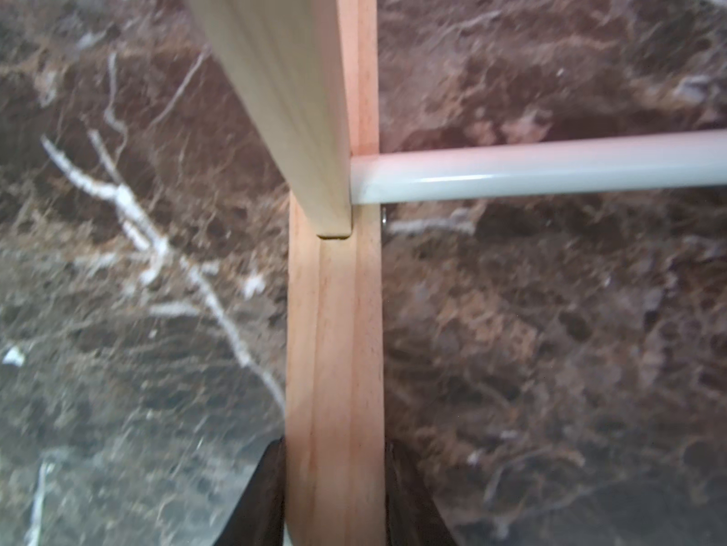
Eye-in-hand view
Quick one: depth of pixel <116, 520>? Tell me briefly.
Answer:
I'd say 0.096m.
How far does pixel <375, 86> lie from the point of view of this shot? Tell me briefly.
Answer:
The depth is 0.112m.
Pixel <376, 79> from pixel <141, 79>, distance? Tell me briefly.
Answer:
About 0.100m.
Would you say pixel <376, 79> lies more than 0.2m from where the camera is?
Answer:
No.
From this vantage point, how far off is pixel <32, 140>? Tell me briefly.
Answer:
Pixel <32, 140> sits about 0.119m away.
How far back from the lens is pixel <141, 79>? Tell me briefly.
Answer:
Approximately 0.122m.
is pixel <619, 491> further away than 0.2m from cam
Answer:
No.
